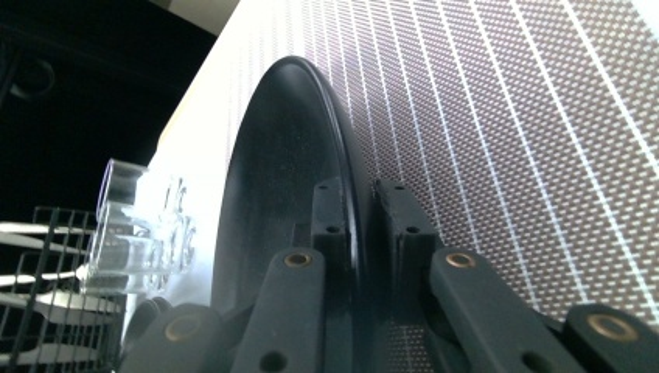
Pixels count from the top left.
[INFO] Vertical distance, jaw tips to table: 38mm
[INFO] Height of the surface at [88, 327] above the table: 59mm
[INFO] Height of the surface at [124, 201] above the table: 63mm
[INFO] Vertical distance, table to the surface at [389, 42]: 0mm
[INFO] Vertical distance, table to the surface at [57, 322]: 94mm
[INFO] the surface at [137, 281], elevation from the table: 31mm
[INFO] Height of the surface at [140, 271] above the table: 31mm
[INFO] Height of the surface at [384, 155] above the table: 0mm
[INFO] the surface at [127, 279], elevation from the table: 43mm
